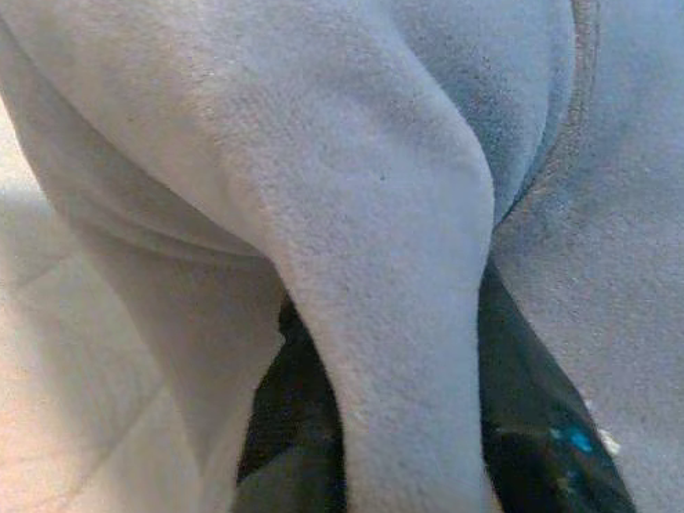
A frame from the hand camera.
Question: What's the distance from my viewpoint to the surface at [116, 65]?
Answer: 6.9 centimetres

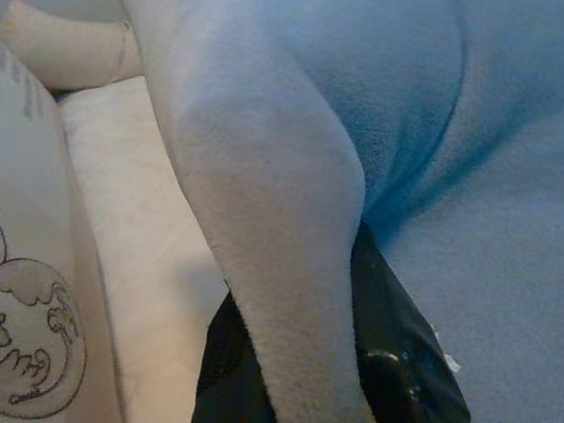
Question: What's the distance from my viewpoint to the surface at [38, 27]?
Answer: 90.1 centimetres

